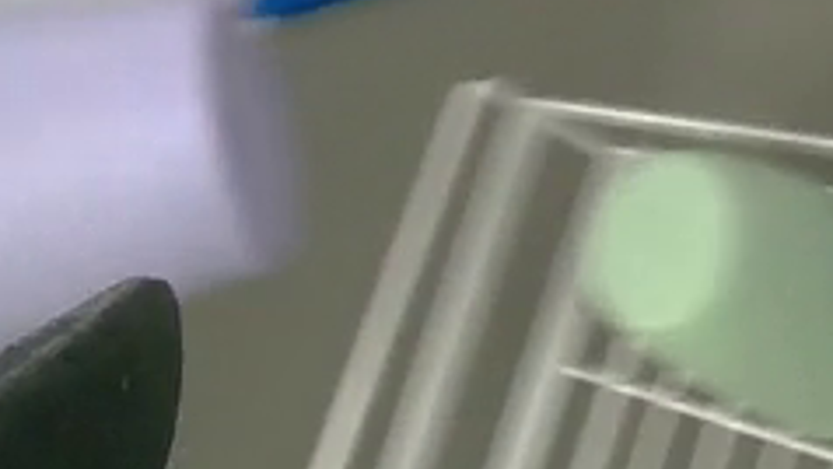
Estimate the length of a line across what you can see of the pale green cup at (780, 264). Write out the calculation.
Actual size ≈ 7.0 cm
Edges: (727, 400), (813, 182)
Size in pixels = √((813 - 727)² + (400 - 182)²) = 234 px
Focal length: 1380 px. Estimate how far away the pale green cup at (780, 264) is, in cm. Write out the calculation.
Depth = focal length · actual size / size in pixels = 1380 · 7.0 / 234 = 41.3 cm
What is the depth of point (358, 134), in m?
0.728
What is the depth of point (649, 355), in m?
0.559
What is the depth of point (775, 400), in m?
0.413
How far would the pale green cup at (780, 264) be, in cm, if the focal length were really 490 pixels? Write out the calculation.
Depth = focal length · actual size / size in pixels = 490 · 7.0 / 234 = 14.7 cm
